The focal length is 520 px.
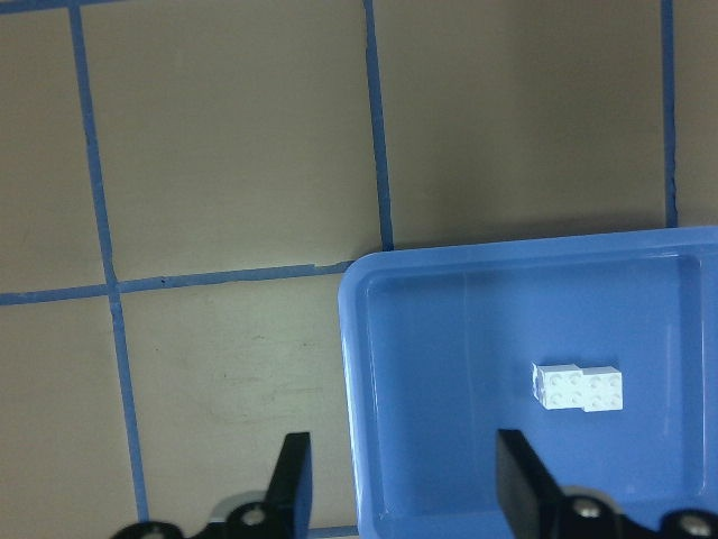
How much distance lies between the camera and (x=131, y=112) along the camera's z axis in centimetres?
43.6

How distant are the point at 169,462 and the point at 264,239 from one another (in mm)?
218

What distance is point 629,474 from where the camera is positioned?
18.10 inches

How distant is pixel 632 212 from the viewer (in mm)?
439

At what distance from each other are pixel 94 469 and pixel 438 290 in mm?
347

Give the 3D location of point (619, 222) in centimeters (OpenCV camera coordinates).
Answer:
(21.8, -4.1, 44.0)

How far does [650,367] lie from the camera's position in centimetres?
45.0

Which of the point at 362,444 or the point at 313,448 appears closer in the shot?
the point at 362,444

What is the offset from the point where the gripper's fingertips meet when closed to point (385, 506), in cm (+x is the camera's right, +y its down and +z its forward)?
(0.8, 15.1, 30.1)

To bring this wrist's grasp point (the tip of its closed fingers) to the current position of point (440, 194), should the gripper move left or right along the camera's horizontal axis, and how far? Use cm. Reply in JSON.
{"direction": "right", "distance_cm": 5.4}

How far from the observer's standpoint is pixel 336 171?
439 mm

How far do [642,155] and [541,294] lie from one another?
143 mm

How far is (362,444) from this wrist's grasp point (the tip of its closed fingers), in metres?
0.288

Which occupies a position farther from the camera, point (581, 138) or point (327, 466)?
point (327, 466)

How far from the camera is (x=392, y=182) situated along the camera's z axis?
0.439 metres

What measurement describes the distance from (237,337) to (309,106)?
0.207 metres

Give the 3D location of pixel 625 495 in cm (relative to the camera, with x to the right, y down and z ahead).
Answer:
(23.4, 19.9, 46.1)

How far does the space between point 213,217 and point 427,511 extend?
0.321 metres

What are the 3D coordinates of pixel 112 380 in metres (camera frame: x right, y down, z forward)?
(-0.220, 0.096, 0.459)

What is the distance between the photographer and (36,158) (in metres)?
0.441

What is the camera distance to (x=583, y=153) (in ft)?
1.426

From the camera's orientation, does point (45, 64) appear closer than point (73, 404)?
Yes

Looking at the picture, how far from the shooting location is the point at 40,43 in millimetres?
431

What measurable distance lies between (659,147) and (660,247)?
0.274 feet

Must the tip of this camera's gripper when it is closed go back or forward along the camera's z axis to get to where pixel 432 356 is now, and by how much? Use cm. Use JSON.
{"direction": "forward", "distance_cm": 29.2}
